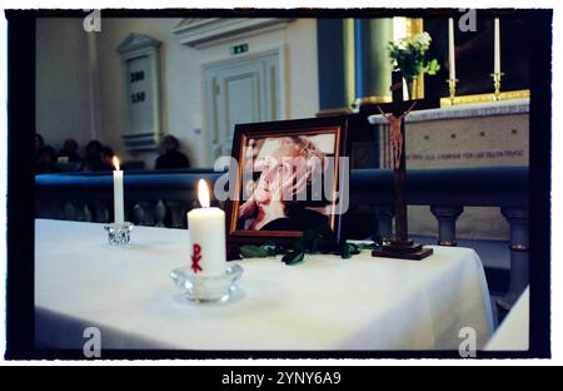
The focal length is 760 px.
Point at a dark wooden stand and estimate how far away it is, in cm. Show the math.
Position in the image: (399, 183)
Edges: (399, 73), (402, 258)
Span in pixels = √((402 - 399)² + (258 - 73)²) = 185 px
Actual span ≈ 42.0 cm
Distance = focal length × actual span / span in pixels = 760 × 42.0 / 185 = 172.5 cm
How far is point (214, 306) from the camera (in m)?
1.388
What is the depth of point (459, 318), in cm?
163.0
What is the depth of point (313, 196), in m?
1.740
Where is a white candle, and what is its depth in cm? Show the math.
Position in the image: (207, 236)
Edges: (202, 179), (209, 275)
Span in pixels = √((209 - 202)² + (275 - 179)²) = 96 px
Actual span ≈ 17.1 cm
Distance = focal length × actual span / span in pixels = 760 × 17.1 / 96 = 135.4 cm
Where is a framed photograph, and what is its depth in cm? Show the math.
Position in the image: (287, 179)
Edges: (229, 239), (345, 118)
Span in pixels = √((345 - 229)² + (239 - 118)²) = 168 px
Actual span ≈ 39.2 cm
Distance = focal length × actual span / span in pixels = 760 × 39.2 / 168 = 177.3 cm
